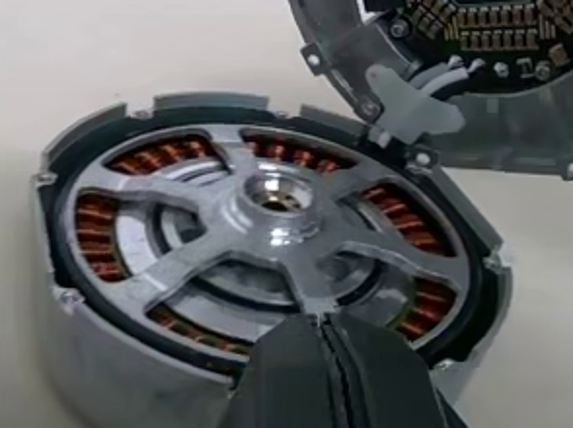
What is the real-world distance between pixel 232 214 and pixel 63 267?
0.03 meters

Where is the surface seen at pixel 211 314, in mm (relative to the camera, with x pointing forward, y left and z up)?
(131, 13, -17)

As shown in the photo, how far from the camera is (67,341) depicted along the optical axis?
0.420ft

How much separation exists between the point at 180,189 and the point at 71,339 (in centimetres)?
3.8

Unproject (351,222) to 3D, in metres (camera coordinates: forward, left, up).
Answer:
(0.153, -0.013, -0.002)

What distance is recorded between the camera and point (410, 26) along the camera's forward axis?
0.527 ft

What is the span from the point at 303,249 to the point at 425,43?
0.167ft

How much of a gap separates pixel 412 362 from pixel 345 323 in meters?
0.01

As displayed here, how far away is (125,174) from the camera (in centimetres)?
15.4

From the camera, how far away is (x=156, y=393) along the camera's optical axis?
0.398 feet

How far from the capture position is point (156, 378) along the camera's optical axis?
11.9cm

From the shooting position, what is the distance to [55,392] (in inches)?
5.49

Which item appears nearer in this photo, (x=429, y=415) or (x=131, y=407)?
(x=429, y=415)

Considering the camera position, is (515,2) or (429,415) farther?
(515,2)

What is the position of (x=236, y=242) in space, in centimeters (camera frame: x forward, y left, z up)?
(14.2, 0.9, -0.5)

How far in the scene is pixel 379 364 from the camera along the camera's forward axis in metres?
0.08

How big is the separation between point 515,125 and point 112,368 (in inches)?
3.52

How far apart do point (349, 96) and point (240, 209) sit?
41mm

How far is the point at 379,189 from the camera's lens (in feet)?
0.54

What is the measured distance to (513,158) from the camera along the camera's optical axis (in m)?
0.15
